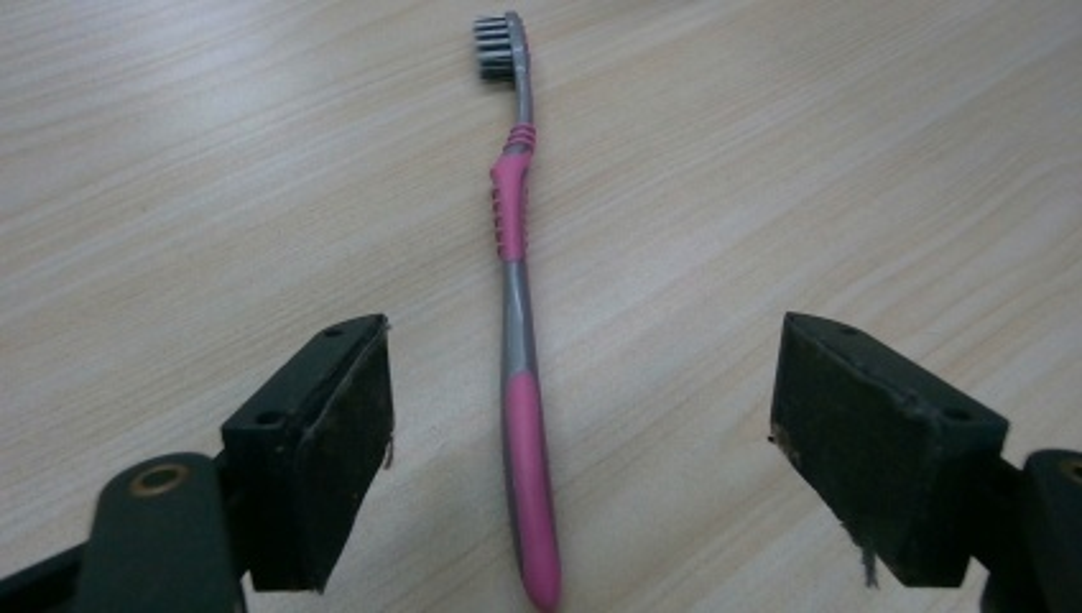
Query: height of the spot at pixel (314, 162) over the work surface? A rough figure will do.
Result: ~0 cm
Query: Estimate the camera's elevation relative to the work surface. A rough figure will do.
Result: ~13 cm
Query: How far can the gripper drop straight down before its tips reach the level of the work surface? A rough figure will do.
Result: ~3 cm
